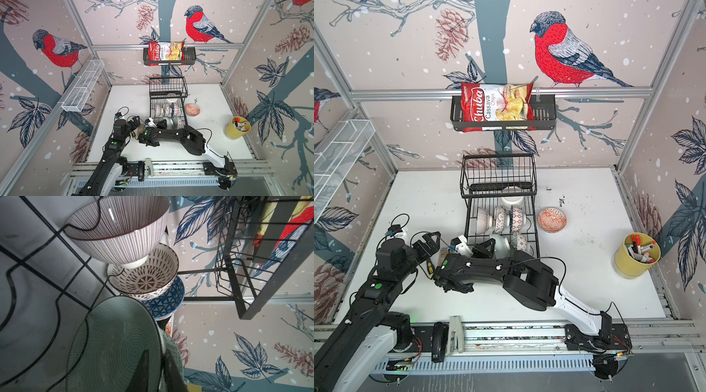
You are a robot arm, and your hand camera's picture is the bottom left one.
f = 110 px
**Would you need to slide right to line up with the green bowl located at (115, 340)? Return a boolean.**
False

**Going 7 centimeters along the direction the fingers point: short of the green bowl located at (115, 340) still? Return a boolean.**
False

